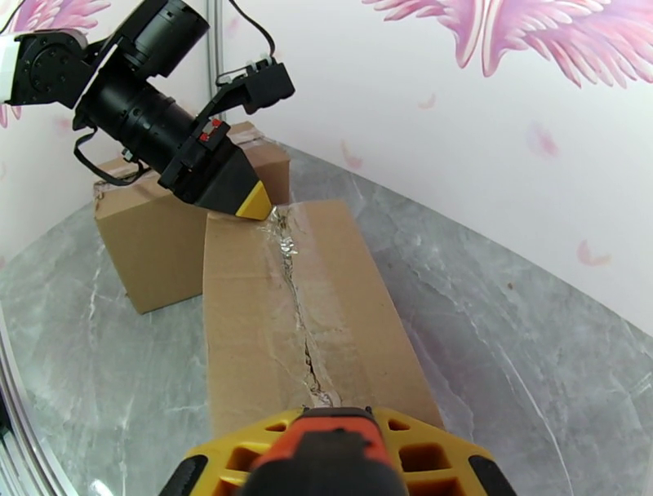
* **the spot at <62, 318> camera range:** 360 mm.
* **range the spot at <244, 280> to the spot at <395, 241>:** 341 mm.
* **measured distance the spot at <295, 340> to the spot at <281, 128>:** 628 mm.
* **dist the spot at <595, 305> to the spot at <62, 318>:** 850 mm.
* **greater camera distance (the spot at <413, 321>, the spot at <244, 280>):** The spot at <413, 321>.
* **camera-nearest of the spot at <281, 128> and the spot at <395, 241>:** The spot at <395, 241>.
